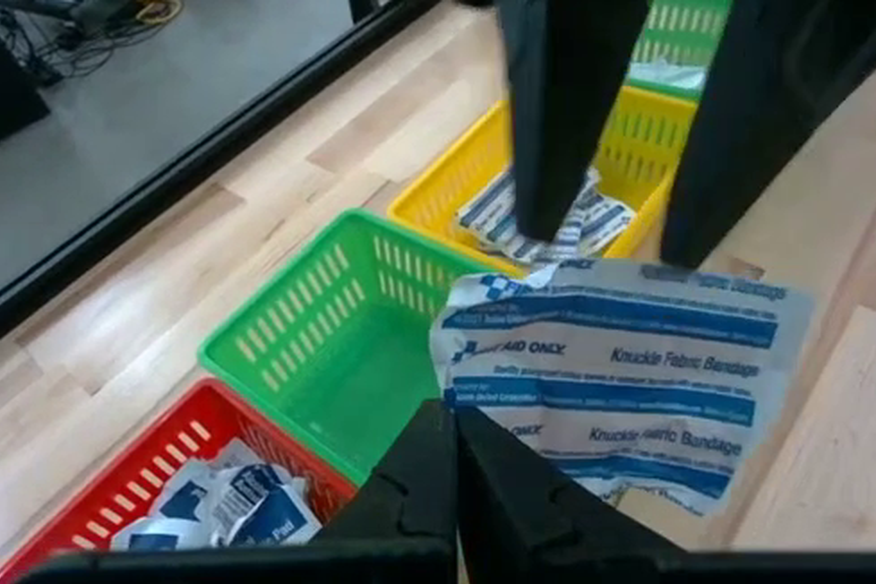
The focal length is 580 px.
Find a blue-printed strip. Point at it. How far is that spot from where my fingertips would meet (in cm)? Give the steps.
Where the fingertips would meet: at (460, 429), depth ≈ 11.0 cm
Blue-printed strip: at (479, 391), depth ≈ 11.1 cm
Forward = object depth - fingertip depth = 11.1 - 11.0 = 0.1 cm
Right of the fingertips ≈ 0.4 cm
Down from the fingertips ≈ -0.7 cm
Distance = √(forward² + right² + down²) = √(0.1² + 0.4² + (-0.7)²) = 0.8 cm
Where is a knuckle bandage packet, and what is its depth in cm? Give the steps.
Pixel: (622, 357)
Opposite edges: (430, 340), (780, 407)
Span in pixels = √((780 - 430)² + (407 - 340)²) = 356 px
True span ≈ 7.0 cm
Distance from the camera = focal length × true span / span in pixels = 580 × 7.0 / 356 = 11.4 cm
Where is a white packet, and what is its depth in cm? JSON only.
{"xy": [153, 534], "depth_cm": 21.9}
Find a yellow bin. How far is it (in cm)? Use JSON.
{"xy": [649, 119], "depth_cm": 32.6}
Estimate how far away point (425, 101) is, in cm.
45.3
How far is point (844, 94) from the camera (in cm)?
10.5
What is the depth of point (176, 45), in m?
2.58
